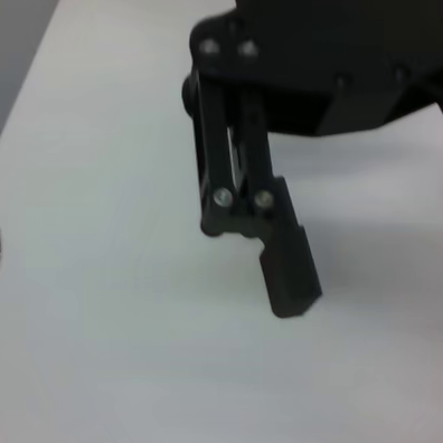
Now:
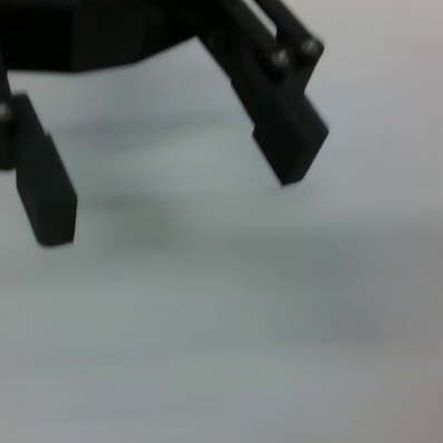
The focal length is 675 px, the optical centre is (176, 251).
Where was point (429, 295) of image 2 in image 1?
out of view
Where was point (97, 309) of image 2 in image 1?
[246, 366]
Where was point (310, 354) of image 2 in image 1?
out of view
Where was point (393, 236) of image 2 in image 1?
out of view
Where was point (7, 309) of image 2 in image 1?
[157, 351]
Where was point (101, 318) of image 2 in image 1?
[249, 376]
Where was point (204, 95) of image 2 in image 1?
[367, 148]
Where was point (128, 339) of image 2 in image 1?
[275, 404]
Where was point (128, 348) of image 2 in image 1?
[275, 414]
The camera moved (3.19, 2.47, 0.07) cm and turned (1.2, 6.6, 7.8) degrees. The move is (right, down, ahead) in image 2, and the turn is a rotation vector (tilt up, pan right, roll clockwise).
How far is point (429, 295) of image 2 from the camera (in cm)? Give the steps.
In image 1: out of view, so can't triangulate
Depth ≈ 24.6 cm
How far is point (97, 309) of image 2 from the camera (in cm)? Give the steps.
In image 1: (246, 366)
Lens distortion: small
With the camera's turn undone = (246, 366) rotated by (-1.2, -6.6, -7.8) degrees = (184, 374)
Shift in x = 184 - 97 = 87 px
Pixels from centre = 184 - 176 = 8 px
Depth = (focal length * move right - pixels from centre * move ahead) / shift = (675 * 3.19 - 8 * 0.07) / 87 = (2153.25 - 0.56) / 87 = 2152.69 / 87 = 24.7 cm
